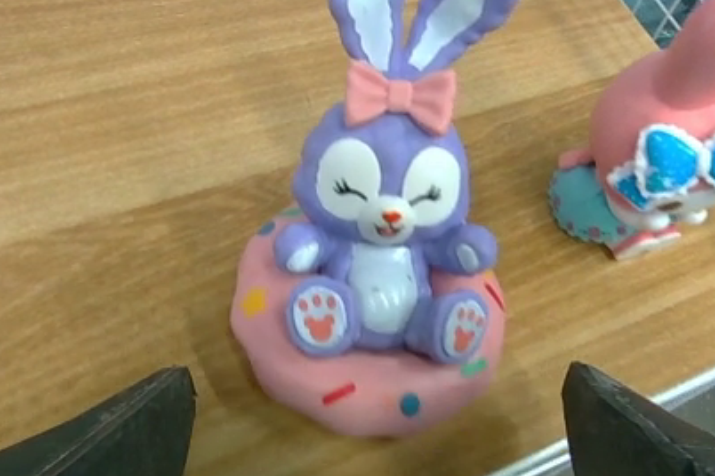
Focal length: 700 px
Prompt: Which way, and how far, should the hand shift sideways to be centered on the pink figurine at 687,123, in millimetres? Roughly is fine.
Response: 66 right

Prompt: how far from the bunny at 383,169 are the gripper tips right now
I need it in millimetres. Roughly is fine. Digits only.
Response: 46

